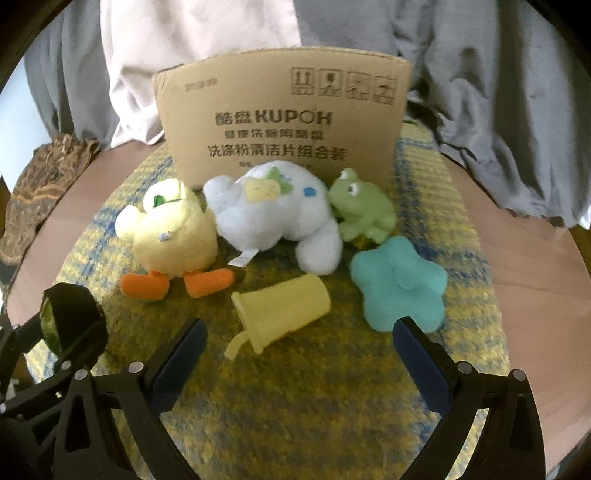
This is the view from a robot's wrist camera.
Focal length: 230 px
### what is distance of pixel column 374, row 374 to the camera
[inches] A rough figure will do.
5 in

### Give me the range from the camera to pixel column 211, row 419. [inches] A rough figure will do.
4 in

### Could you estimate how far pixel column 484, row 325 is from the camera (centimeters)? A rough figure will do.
14 cm

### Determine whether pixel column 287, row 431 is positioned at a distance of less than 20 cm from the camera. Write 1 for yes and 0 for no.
1

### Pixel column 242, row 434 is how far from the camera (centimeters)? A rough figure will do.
11 cm

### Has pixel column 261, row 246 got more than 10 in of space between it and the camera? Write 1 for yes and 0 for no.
0

